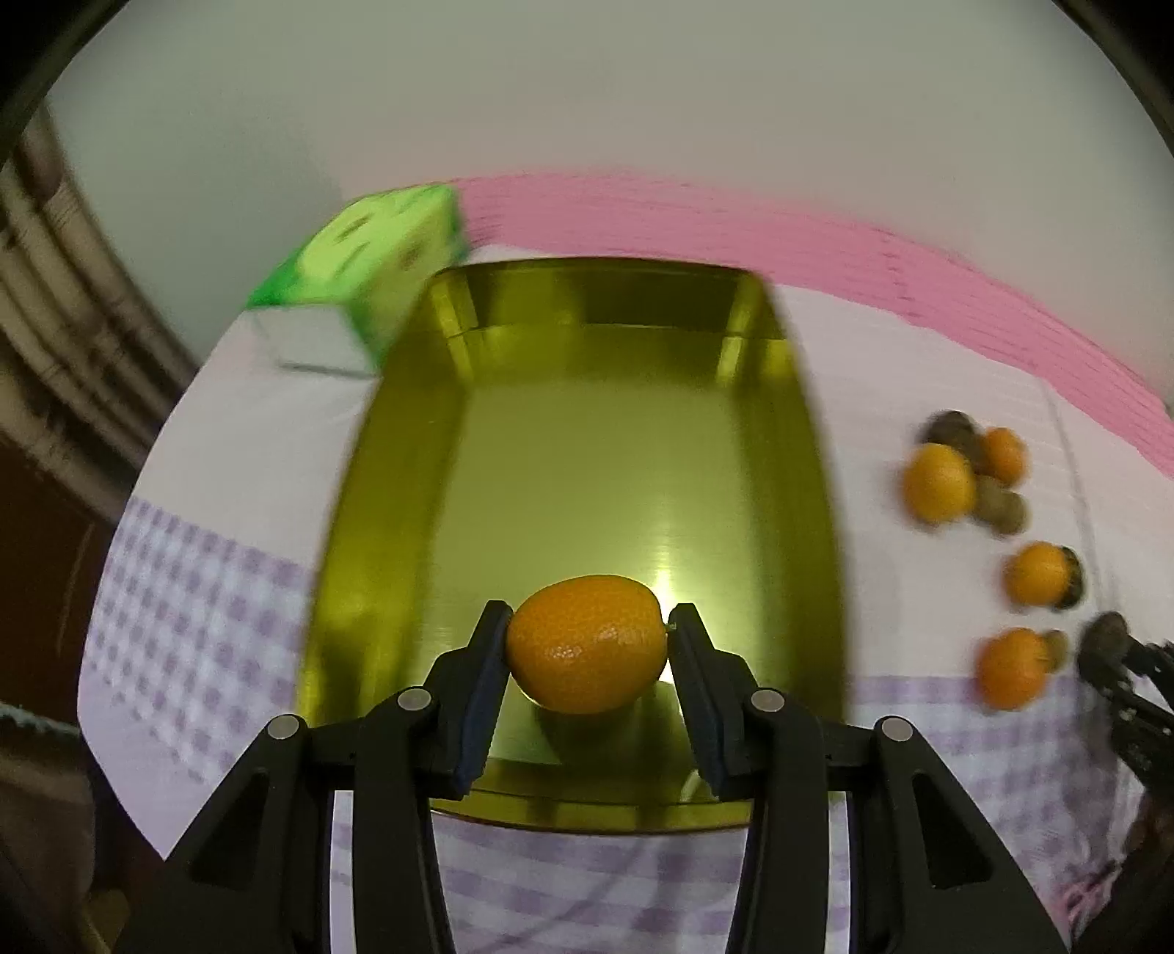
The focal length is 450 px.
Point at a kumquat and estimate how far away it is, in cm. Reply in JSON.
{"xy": [587, 643], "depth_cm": 9.5}
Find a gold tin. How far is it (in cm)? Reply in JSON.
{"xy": [579, 470], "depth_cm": 20.4}
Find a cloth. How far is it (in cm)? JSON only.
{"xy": [205, 587], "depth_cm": 17.7}
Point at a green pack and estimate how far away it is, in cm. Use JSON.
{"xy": [366, 257], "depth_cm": 20.2}
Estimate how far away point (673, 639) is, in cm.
10.3
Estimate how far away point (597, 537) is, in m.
0.190
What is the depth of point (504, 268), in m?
0.206
